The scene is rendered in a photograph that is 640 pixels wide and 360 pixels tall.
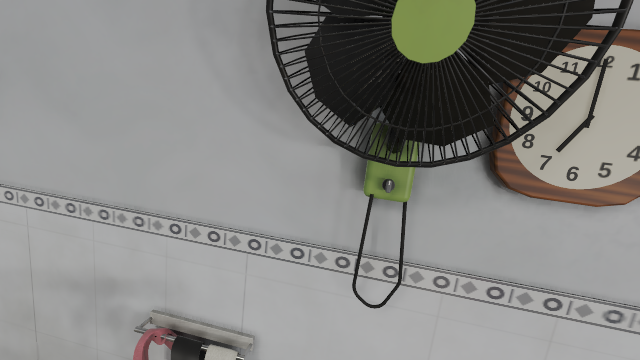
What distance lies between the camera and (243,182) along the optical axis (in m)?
0.74

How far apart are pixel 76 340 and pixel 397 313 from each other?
105.1cm

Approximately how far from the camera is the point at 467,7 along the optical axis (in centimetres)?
29.1

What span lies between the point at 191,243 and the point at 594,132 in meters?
0.96

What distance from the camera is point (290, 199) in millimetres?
719

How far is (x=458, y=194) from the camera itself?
2.095ft

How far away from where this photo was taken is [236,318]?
0.80 m

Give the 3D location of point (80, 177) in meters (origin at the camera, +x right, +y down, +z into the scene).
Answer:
(-0.711, -0.007, 0.836)

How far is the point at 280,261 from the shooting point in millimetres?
745

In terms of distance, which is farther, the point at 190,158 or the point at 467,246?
the point at 190,158

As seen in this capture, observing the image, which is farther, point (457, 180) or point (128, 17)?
point (128, 17)

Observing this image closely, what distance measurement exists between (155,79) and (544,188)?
37.21 inches

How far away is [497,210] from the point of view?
24.72 inches

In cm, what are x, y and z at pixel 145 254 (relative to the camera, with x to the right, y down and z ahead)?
(-51.2, 21.9, 82.7)

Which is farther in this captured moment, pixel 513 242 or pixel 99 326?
pixel 99 326

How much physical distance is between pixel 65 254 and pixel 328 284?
0.84 metres

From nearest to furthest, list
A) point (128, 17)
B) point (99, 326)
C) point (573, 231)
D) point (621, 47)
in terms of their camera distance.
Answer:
point (621, 47) < point (573, 231) < point (128, 17) < point (99, 326)

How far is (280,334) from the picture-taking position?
78.1cm

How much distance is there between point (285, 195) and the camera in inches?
28.34

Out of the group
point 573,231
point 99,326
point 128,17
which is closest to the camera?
point 573,231

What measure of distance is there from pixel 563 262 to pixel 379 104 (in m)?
0.57

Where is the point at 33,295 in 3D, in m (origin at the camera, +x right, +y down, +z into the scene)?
(-0.960, 0.387, 0.944)

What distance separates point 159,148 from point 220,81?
0.26 meters
